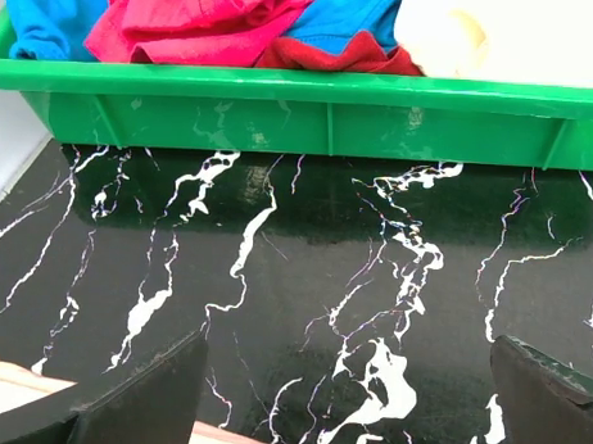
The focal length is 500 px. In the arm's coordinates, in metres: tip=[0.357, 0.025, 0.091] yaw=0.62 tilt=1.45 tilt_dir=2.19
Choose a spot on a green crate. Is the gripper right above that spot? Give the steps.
Green crate: pixel (353, 114)
Spot straight below the gripper: (350, 437)
Error right in the picture ≈ -0.002 m
Error up in the picture ≈ 0.160 m
Picture right, in the arm's axes = (cos(yaw), sin(yaw)) = (cos(0.62), sin(0.62)) = (0.814, 0.581)
Picture up, in the arm's axes = (-sin(yaw), cos(yaw)) = (-0.581, 0.814)
Move = error right × picture right + error up × picture up = -0.002 × (0.814, 0.581) + 0.160 × (-0.581, 0.814) = (-0.095, 0.129) m
New position = tip + move = (0.357, 0.025) + (-0.095, 0.129) = (0.262, 0.154) m
Length of the move = √((-0.095)² + 0.129²) = 0.160 m
Lined up (within 0.02 m)? 0.160 ≥ 0.02, so no
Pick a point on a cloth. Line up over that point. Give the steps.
Cloth: pixel (54, 16)
Spot straight below the gripper: (350, 437)
Error right in the picture ≈ -0.169 m
Error up in the picture ≈ 0.212 m
Picture right, in the arm's axes = (cos(yaw), sin(yaw)) = (cos(0.62), sin(0.62)) = (0.814, 0.581)
Picture up, in the arm's axes = (-sin(yaw), cos(yaw)) = (-0.581, 0.814)
Move = error right × picture right + error up × picture up = -0.169 × (0.814, 0.581) + 0.212 × (-0.581, 0.814) = (-0.261, 0.074) m
New position = tip + move = (0.357, 0.025) + (-0.261, 0.074) = (0.096, 0.099) m
Length of the move = √((-0.261)² + 0.074²) = 0.271 m
Lined up already (within 0.02 m)? 0.271 ≥ 0.02, so no
